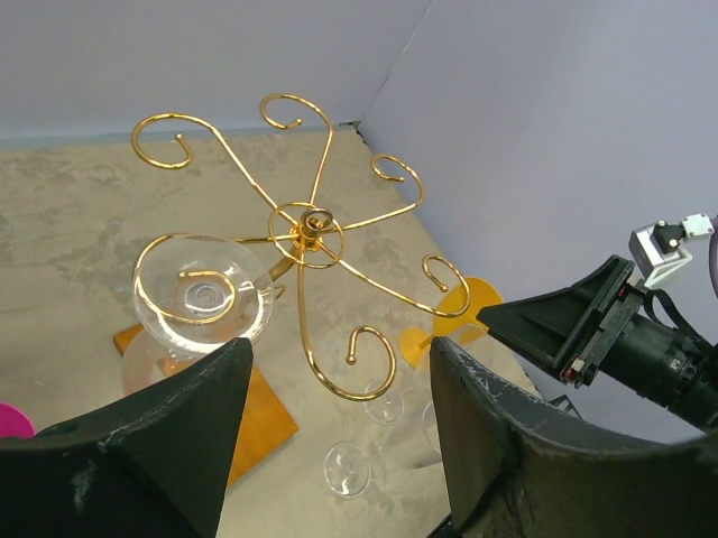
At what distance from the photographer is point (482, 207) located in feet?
2.801

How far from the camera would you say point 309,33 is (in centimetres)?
72.4

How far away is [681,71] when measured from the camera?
593mm

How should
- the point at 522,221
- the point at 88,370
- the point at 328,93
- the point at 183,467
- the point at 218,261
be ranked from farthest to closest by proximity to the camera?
1. the point at 328,93
2. the point at 522,221
3. the point at 88,370
4. the point at 218,261
5. the point at 183,467

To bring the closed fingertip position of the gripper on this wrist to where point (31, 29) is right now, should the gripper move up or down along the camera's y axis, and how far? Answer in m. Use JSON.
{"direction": "up", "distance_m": 0.307}

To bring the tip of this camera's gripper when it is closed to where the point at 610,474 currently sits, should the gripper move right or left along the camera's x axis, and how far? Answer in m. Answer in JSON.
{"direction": "right", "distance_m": 0.034}

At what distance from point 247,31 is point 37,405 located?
0.569m

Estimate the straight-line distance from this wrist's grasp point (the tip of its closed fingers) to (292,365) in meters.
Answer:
0.474

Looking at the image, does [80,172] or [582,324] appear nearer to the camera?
[582,324]

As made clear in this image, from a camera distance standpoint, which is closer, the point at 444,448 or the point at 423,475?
the point at 444,448

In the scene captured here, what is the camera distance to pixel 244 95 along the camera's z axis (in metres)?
0.761

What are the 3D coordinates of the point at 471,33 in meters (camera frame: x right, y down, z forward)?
(0.193, -0.433, 0.780)

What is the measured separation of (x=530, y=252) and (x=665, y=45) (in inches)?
14.40

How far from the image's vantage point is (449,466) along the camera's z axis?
11.6cm

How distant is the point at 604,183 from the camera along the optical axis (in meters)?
0.692

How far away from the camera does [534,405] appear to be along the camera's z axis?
0.287 feet

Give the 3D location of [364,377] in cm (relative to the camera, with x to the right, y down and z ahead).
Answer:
(-0.1, 15.4, 64.6)

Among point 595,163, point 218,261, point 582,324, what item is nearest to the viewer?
point 218,261

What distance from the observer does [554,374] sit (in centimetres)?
35.8

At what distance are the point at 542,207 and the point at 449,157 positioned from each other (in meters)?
0.214

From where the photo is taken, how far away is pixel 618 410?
760 mm

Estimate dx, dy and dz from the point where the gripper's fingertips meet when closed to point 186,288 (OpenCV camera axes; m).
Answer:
(-0.082, -0.017, 0.073)

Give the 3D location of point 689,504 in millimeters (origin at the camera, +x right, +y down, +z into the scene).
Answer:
(28, 20, 38)

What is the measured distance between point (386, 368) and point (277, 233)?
0.923 feet

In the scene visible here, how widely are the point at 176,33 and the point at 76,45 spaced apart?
12.5 cm

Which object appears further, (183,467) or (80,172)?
(80,172)

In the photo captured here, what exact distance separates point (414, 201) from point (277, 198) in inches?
12.82
